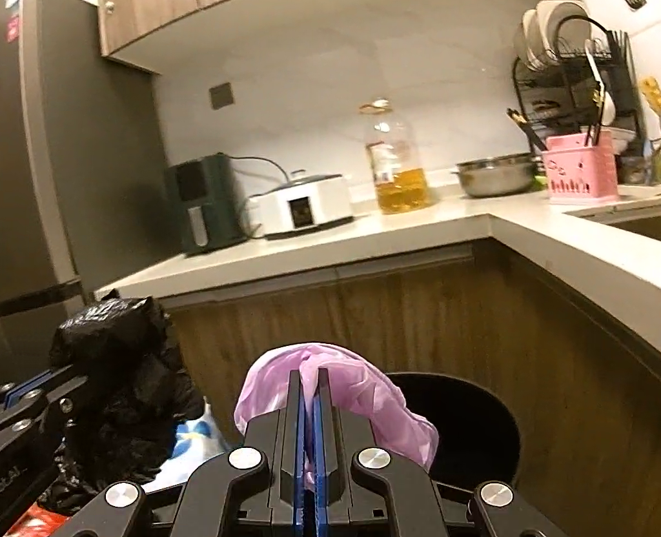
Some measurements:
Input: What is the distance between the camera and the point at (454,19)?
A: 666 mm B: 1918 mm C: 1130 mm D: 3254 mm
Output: C
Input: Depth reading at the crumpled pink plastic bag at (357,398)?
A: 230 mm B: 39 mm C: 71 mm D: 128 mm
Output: D
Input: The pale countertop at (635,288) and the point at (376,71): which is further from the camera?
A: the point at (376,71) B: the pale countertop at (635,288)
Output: A
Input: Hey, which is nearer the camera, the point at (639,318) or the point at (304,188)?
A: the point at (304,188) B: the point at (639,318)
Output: B
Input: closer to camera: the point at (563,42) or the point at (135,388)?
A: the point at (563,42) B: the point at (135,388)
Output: B
